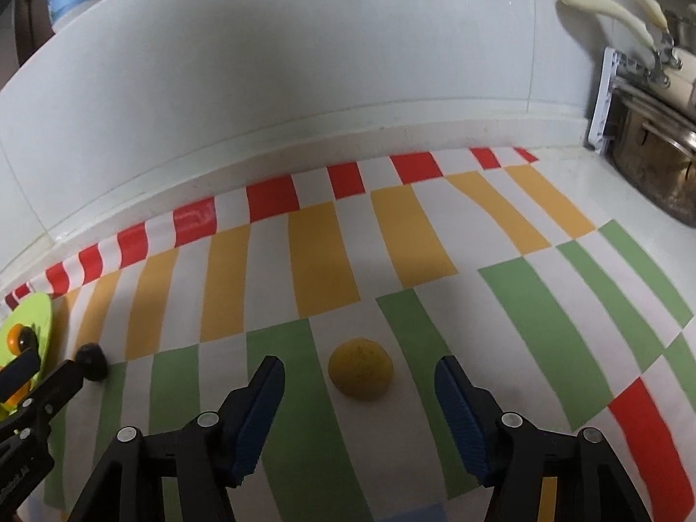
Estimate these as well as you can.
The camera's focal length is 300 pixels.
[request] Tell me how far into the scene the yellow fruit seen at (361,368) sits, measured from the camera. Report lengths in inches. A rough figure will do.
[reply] 5 in
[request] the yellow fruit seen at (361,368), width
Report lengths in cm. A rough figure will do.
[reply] 3 cm
